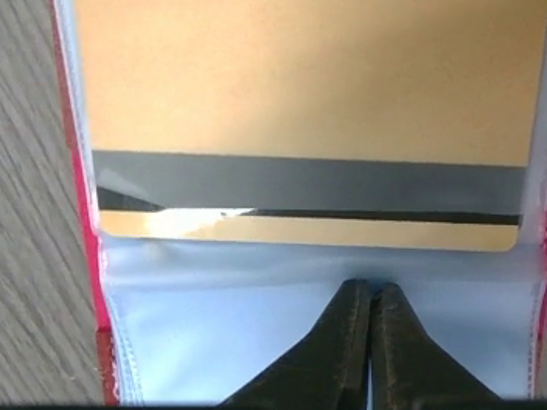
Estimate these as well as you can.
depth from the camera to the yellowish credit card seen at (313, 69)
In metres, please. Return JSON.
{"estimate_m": 0.126}
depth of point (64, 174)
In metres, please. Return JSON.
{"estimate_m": 0.153}
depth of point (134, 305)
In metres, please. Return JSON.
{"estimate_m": 0.153}
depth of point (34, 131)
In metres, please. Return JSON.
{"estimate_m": 0.151}
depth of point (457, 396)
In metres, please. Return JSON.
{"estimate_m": 0.080}
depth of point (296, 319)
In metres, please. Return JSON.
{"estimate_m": 0.148}
